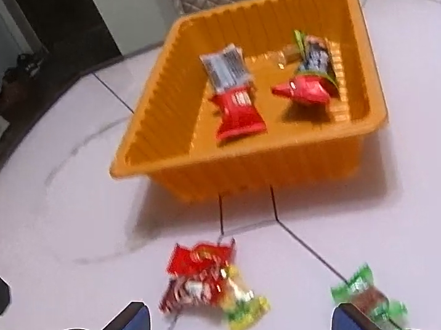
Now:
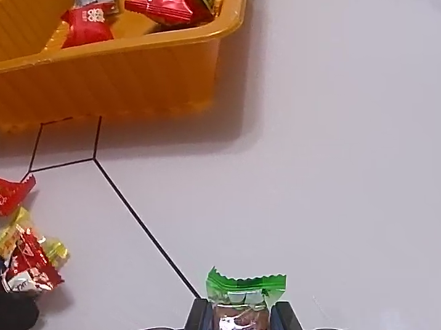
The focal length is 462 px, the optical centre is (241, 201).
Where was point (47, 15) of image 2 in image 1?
[192, 96]
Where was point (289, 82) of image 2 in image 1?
[413, 146]
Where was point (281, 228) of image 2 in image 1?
[430, 260]
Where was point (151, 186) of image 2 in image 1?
[330, 239]
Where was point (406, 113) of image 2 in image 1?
out of view
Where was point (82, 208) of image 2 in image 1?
[279, 260]
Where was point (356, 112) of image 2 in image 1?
out of view
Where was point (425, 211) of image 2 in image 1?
out of view
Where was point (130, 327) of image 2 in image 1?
out of view
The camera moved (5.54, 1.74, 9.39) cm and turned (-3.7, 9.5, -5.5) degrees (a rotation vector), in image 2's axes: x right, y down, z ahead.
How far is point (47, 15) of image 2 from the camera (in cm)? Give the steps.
Same point in image 1: (192, 96)
Lens distortion: too large to triangulate
Depth by eye: about 36.6 cm
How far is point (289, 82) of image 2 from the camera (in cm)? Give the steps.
Same point in image 1: (413, 146)
Lens distortion: too large to triangulate
Depth by eye: about 28.6 cm
